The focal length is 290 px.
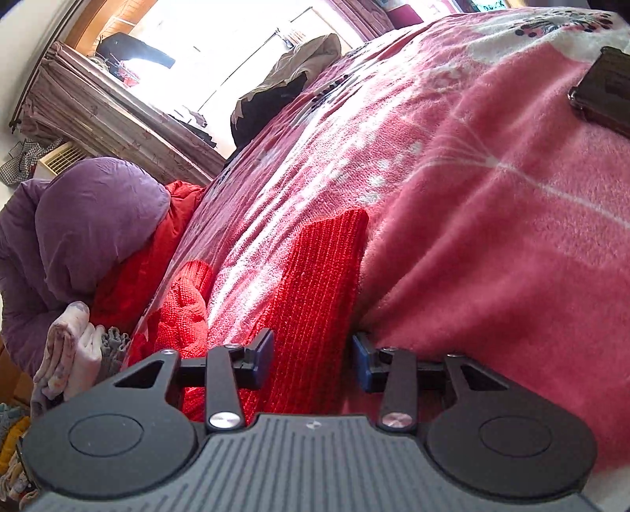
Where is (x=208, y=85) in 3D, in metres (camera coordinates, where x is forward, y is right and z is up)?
(2.779, -1.184, 2.084)

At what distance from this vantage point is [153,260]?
27.11 inches

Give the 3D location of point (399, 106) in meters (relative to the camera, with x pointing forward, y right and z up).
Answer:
(0.230, 0.081, 0.145)

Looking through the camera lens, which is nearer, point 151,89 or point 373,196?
point 373,196

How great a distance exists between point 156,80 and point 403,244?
320.7 centimetres

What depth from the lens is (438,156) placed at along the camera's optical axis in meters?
0.16

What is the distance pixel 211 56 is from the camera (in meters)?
2.58

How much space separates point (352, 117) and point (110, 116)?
2.21 metres

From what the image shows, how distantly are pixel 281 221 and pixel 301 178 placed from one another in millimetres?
65

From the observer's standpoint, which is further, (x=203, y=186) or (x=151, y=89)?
(x=151, y=89)

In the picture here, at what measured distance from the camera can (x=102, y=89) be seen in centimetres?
147.5

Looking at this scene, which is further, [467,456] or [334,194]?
[334,194]

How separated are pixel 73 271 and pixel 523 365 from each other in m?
0.84

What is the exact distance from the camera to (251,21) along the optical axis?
2361 millimetres

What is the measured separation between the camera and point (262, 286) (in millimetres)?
235

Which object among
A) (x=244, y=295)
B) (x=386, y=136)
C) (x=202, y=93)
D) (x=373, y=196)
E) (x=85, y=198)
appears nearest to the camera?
(x=373, y=196)

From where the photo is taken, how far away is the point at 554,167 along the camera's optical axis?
3.83 inches

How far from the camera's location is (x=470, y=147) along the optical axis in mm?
142

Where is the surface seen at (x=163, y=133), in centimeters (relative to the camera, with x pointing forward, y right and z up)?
(181.1, -109.4, 97.7)

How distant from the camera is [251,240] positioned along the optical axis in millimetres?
304

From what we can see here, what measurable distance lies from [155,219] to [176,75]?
3020 millimetres

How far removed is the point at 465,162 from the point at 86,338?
28.48 inches

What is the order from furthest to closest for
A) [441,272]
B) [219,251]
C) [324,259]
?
[219,251], [324,259], [441,272]
